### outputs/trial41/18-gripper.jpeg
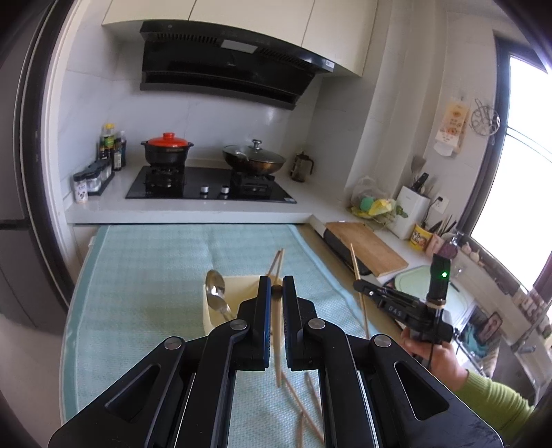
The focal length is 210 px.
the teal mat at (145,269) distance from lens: 50.6 cm.
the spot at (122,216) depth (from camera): 61.2 cm.
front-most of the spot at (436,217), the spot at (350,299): The spot at (350,299).
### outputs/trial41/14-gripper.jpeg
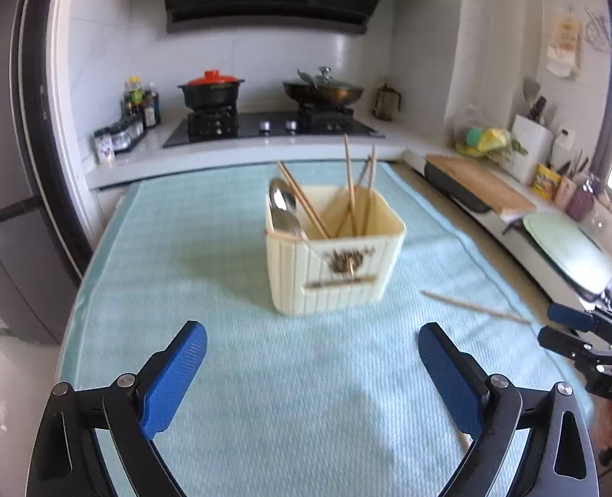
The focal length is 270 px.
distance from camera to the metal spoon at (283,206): 35.3 cm.
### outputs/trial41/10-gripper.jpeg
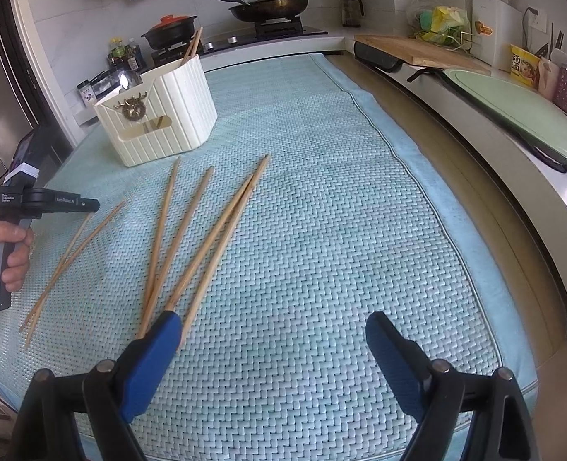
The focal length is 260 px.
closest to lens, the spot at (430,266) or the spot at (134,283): The spot at (430,266).
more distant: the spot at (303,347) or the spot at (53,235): The spot at (53,235).
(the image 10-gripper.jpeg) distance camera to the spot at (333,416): 12.3 cm.
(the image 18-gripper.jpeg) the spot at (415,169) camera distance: 93.6 cm.
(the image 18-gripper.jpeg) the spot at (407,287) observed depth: 58.1 cm.
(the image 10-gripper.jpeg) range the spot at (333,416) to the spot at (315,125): 34.8 cm.
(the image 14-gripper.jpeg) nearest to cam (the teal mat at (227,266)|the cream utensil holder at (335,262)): The cream utensil holder.
